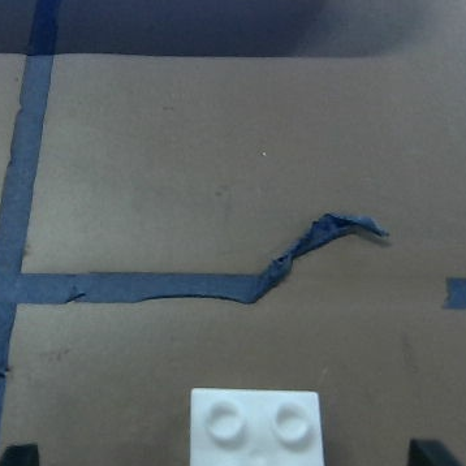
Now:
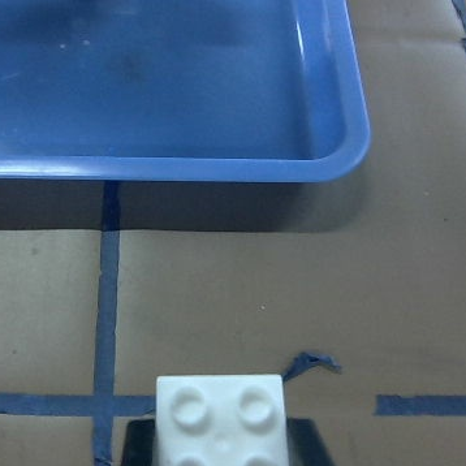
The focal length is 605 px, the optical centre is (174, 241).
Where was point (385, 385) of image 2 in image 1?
[462, 264]
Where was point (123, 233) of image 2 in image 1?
[58, 58]
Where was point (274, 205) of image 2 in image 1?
[283, 23]
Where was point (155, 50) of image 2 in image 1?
out of view
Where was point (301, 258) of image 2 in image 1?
[323, 89]
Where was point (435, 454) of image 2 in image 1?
out of view
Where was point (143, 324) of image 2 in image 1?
[77, 175]
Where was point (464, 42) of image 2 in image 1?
out of view
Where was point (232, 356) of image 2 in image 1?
[213, 219]
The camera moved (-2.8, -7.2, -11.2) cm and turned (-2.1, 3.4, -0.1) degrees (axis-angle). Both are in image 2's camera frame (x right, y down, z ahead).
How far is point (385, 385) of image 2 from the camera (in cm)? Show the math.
In image 1: (462, 264)
Lens distortion: small
Without the rotation = (462, 264) rotated by (2.1, -3.4, 0.1) degrees = (419, 242)
Parallax in y = 242 − 385 = -143 px
Pixels from centre = 242 − 241 = 1 px
Depth = (focal length × move down − pixels from centre × move ahead) ÷ parallax = (605 × (-7.2) − 1 × (-11.2)) ÷ (-143) = (-4356 − (-11.2)) ÷ (-143) = -4344.8 ÷ (-143) = 30.4 cm
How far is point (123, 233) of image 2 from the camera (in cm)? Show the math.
In image 1: (58, 58)
Lens distortion: small
Without the rotation = (58, 58) rotated by (2.1, -3.4, 0.1) degrees = (19, 31)
Parallax in y = 31 − 233 = -202 px
Pixels from centre = 31 − 241 = -210 px
Depth = (focal length × move down − pixels from centre × move ahead) ÷ parallax = (605 × (-7.2) − (-210) × (-11.2)) ÷ (-202) = (-4356 − 2352) ÷ (-202) = -6708 ÷ (-202) = 33.2 cm
